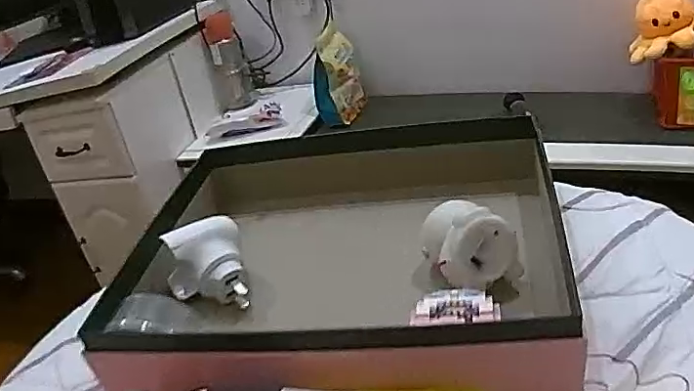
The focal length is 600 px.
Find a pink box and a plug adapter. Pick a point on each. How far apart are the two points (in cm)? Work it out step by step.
Pink box: at (347, 359), depth ~ 29.2 cm
Plug adapter: at (206, 266), depth ~ 39.2 cm
Gap in the image plane ~ 10.6 cm
Depth gap = 39.2 - 29.2 = 10.0 cm
Distance = sqrt(gap in the image plane**2 + depth gap**2) = sqrt(10.6**2 + 10.0**2) = 14.6 cm
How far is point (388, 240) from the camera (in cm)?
43.7
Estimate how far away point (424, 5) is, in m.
1.374
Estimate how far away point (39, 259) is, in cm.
199.6
